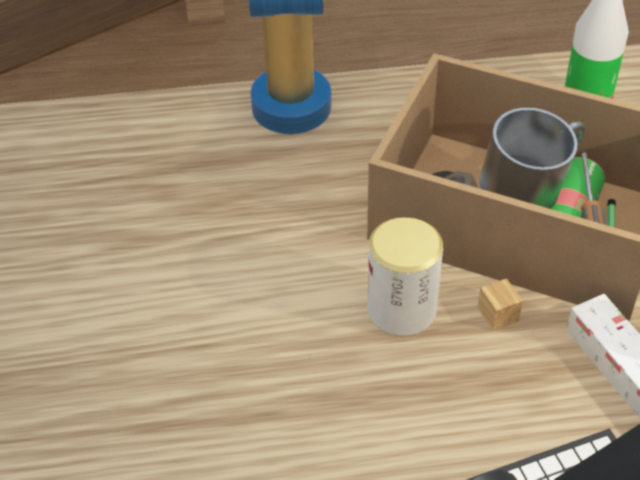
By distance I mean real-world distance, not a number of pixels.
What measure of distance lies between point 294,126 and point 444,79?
0.195m

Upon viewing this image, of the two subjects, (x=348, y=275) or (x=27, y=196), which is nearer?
(x=348, y=275)

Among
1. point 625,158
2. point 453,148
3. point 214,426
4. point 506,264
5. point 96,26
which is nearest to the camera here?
point 214,426

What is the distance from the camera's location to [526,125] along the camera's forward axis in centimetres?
121.3

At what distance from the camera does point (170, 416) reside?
1100 mm

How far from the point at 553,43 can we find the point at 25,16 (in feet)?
4.033

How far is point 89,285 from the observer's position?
1.217 m

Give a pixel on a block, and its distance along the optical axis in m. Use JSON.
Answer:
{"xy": [499, 304], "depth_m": 1.144}

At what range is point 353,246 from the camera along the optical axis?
1249mm

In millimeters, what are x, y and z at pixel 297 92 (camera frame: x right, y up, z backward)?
(-27, 180, -1352)

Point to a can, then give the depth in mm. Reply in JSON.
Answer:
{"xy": [404, 276], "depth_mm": 1087}

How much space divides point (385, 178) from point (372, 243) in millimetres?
99

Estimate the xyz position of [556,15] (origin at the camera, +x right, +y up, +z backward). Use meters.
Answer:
(0.552, 0.524, -2.583)

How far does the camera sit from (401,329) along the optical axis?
1.150 m

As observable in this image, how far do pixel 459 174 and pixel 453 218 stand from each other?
3.86 inches

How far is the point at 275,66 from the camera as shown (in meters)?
1.326

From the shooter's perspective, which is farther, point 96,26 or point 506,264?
point 96,26

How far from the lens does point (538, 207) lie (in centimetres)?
111.9

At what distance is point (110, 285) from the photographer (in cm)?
121.7
